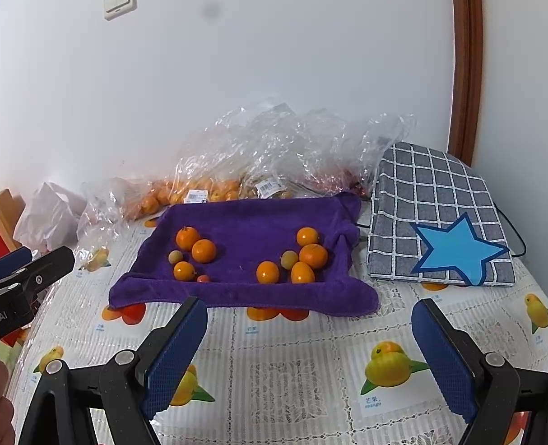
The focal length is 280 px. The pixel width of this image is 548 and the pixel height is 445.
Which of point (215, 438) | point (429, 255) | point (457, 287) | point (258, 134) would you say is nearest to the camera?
point (215, 438)

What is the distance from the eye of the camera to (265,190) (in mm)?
549

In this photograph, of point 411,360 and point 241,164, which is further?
point 241,164

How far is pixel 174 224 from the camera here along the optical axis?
522 mm

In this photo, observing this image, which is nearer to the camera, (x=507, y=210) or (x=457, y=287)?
(x=457, y=287)

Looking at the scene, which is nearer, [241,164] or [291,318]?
[291,318]

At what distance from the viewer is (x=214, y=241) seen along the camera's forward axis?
48.5 centimetres

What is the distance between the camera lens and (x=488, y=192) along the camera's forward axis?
0.417 metres

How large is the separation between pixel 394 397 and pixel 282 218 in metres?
0.354

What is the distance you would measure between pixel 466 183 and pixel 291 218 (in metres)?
0.350

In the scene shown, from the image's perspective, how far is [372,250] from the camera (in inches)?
15.14

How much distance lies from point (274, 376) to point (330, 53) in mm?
604

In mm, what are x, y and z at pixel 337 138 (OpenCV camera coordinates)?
(111, -151, 473)

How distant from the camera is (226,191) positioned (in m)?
0.574

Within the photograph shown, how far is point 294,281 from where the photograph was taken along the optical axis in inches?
14.25

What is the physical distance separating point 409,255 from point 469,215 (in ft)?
0.515

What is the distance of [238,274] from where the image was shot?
1.350ft

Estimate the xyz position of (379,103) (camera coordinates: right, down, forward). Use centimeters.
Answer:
(24.2, -28.3, 57.7)

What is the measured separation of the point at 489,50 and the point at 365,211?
49.1 cm

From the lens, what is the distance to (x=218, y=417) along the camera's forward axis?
24.0 cm

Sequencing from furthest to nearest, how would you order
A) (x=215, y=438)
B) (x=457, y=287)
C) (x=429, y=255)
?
(x=429, y=255), (x=457, y=287), (x=215, y=438)

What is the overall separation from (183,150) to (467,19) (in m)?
0.739

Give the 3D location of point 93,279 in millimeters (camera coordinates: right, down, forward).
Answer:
(-350, 106, 443)
